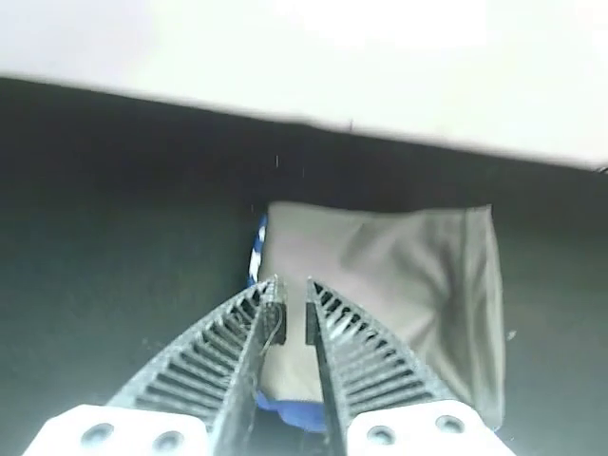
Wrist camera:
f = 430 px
Which is closest to the camera between the surface at (307, 373) and the pale wall near (285, 47)?
Answer:
surface at (307, 373)
Taking the grey shirt near (399, 275) as the closer one, how much farther is the surface at (385, 158)? Answer in millimeters. No need to be exact. Leave out the unit.
Answer:
106
Quick one: depth of the blue shirt near (258, 249)? Answer in millimeters. No need to be exact. Leave out the unit.
Answer:
343
Need depth of the surface at (126, 344) from the camera. Answer in millimeters. No need to be exact. Leave out the unit.
Answer:
315
I'd like the distance from the camera to the surface at (137, 55). Answer in millimeters. No need to be exact. Leave out the unit.
Answer:
395
